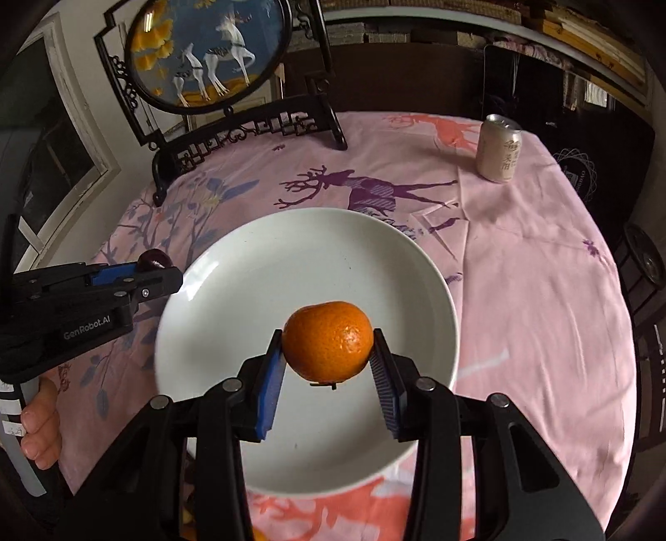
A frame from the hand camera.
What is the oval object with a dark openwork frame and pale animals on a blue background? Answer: It is a decorative picture panel on an ornate dark stand.
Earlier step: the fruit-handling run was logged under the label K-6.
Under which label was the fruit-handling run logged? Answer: Label K-6
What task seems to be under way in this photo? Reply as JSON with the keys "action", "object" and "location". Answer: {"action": "gripping, to pick up or put down", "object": "mandarin", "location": "over a white plate"}
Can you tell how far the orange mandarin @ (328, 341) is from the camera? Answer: around 98 millimetres
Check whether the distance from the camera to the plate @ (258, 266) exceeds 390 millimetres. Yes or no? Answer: no
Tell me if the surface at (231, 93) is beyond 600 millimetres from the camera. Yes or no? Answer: no
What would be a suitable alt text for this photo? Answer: A black two-jawed gripper holds an orange mandarin over a large white plate on a pink tablecloth with deer designs.
